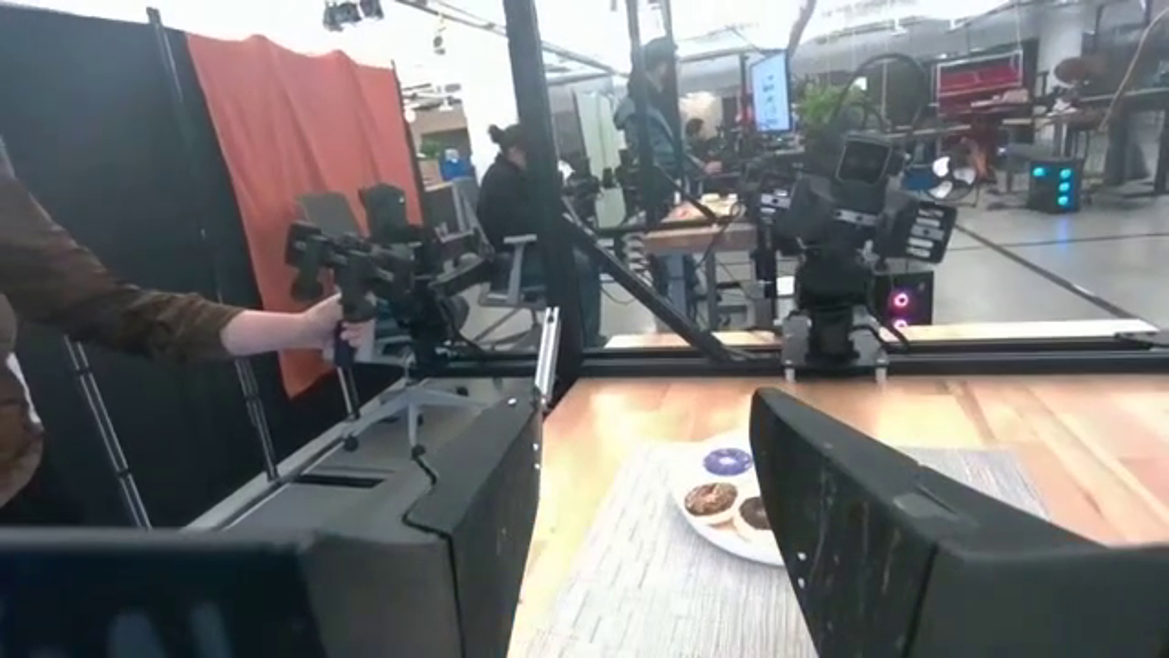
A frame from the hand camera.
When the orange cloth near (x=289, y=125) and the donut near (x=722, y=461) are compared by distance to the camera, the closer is the donut.
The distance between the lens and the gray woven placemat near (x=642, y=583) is 0.450m.
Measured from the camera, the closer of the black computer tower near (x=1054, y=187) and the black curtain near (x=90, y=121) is the black curtain.
